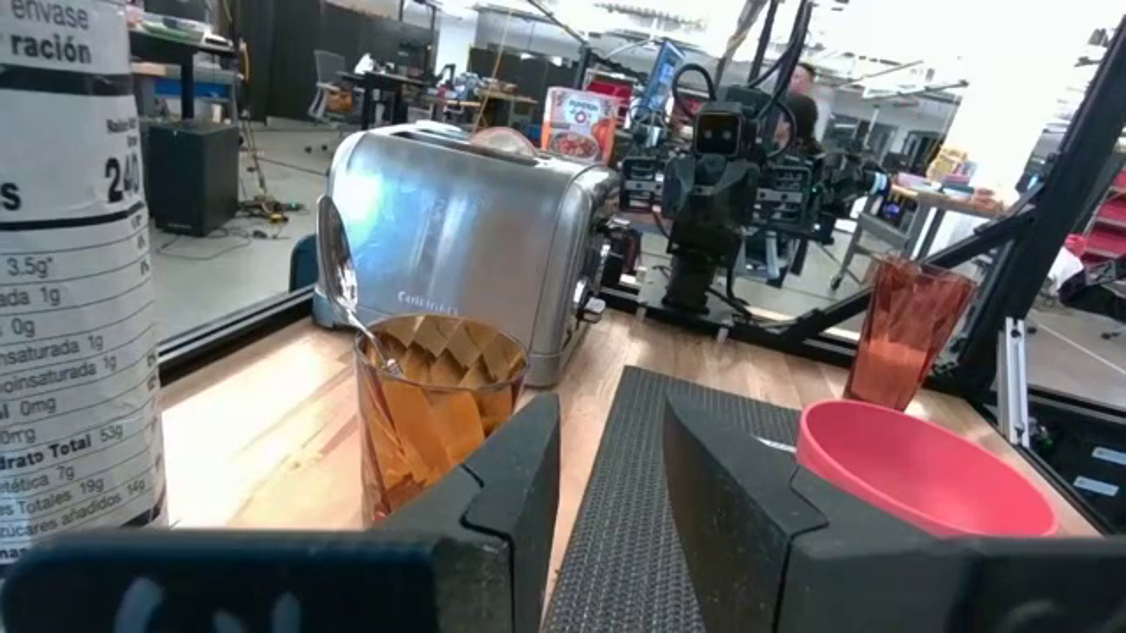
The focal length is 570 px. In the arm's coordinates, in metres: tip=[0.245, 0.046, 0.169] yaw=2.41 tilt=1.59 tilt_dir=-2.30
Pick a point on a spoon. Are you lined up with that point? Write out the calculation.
Spoon: pixel (335, 254)
Where the gripper would land if it went straight down: below the picture
Offset right in the picture ≈ -0.197 m
Offset up in the picture ≈ 0.383 m
Picture right, in the arm's axes = (cos(yaw), sin(yaw)) = (cos(2.41), sin(2.41)) = (-0.744, 0.668)
Picture up, in the arm's axes = (-sin(yaw), cos(yaw)) = (-0.668, -0.744)
Move = offset right × picture right + offset up × picture up = -0.197 × (-0.744, 0.668) + 0.383 × (-0.668, -0.744) = (-0.109, -0.417) m
Target = tip + move = (0.245, 0.046) + (-0.109, -0.417) = (0.136, -0.371) m
Distance to move = √((-0.109)² + (-0.417)²) = 0.431 m
Lined up (within 0.02 m)? 0.431 ≥ 0.02, so no
